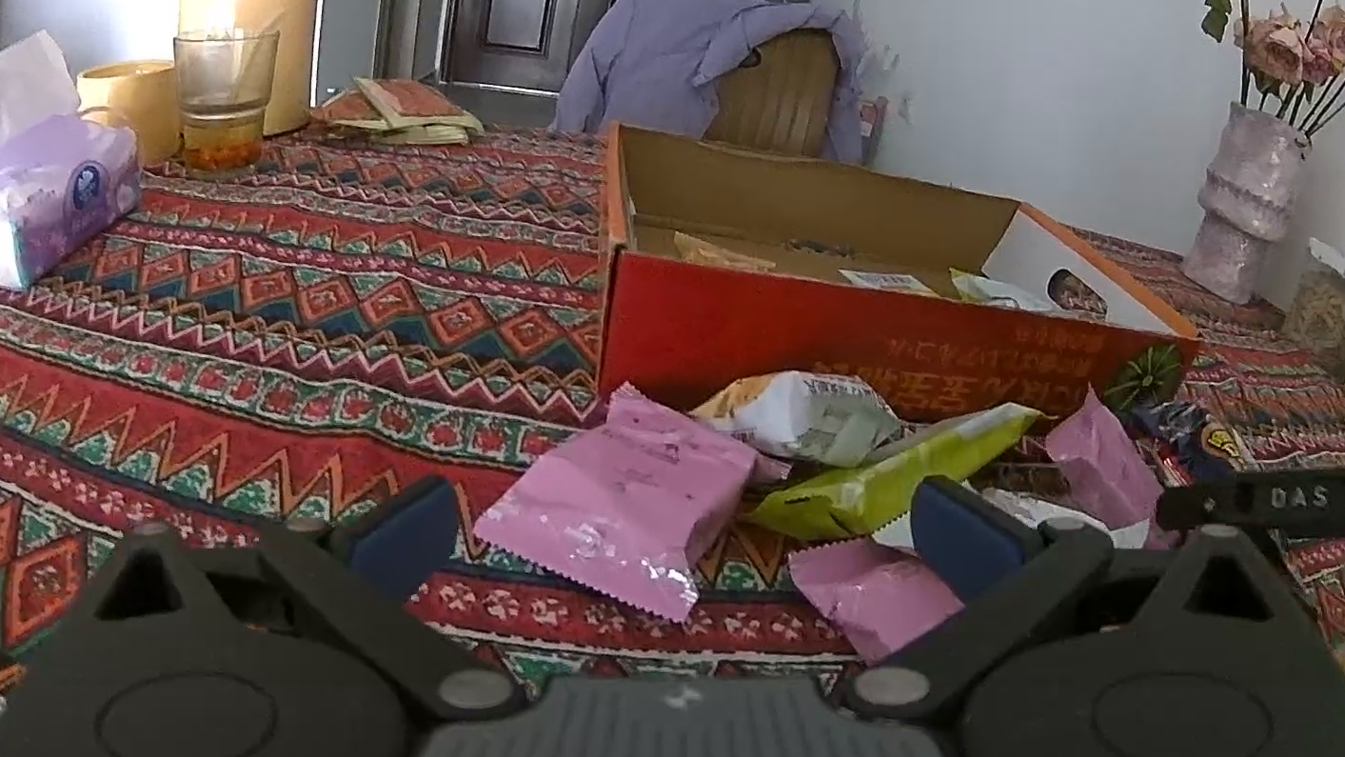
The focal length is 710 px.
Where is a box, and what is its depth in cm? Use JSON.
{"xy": [684, 328], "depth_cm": 28.0}
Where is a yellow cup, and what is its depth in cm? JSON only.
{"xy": [140, 100], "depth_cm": 40.6}
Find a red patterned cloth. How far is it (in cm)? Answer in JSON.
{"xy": [341, 323], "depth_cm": 30.7}
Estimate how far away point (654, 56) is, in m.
1.209
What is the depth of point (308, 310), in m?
0.312
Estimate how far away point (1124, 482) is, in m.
0.245
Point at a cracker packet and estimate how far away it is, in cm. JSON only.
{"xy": [822, 418], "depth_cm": 24.1}
